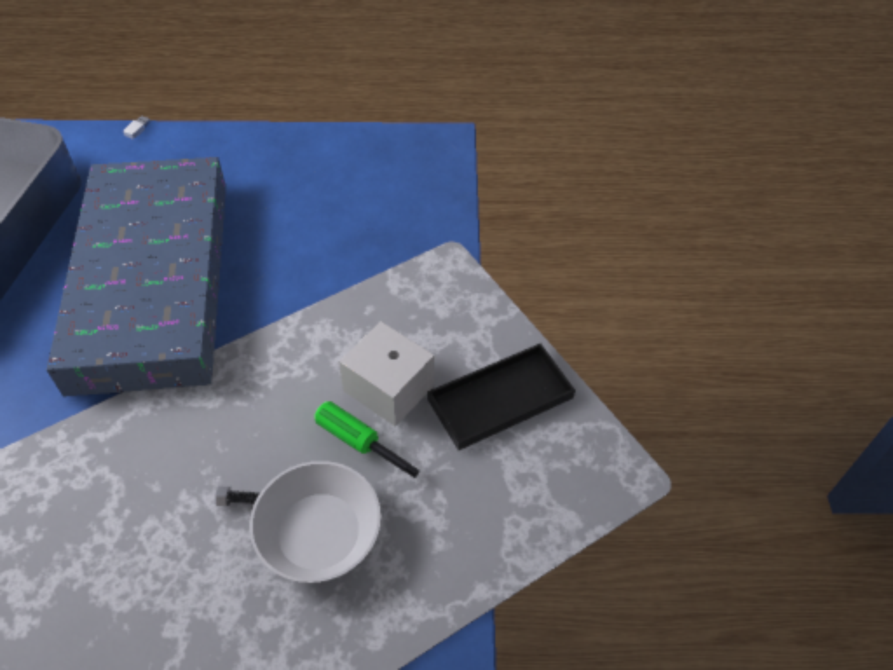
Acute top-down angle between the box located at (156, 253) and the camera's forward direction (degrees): 7
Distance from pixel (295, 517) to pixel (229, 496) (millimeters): 57
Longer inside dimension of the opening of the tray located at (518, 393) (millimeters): 112
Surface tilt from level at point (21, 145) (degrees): 90
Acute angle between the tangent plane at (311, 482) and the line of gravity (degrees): 37
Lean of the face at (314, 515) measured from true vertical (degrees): 90
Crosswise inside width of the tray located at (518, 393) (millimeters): 54
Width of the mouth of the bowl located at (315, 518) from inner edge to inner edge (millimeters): 96
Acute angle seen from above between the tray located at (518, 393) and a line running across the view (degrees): 28
